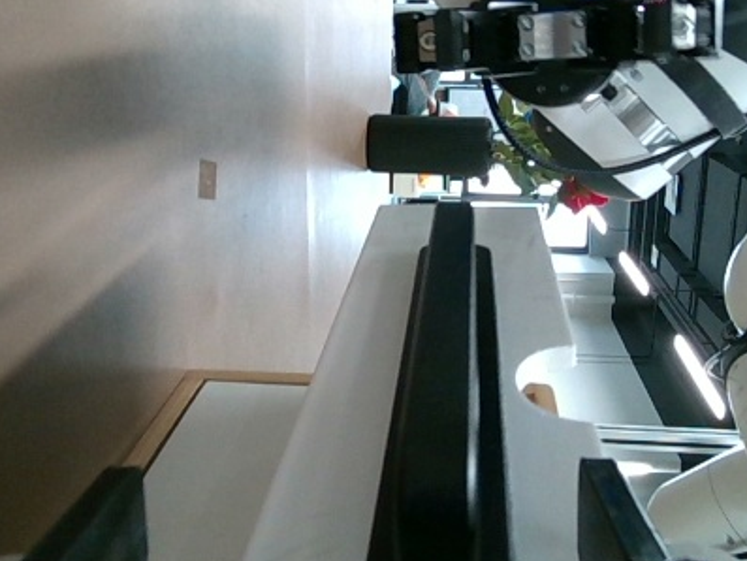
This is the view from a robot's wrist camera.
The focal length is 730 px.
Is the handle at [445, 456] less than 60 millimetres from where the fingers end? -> yes
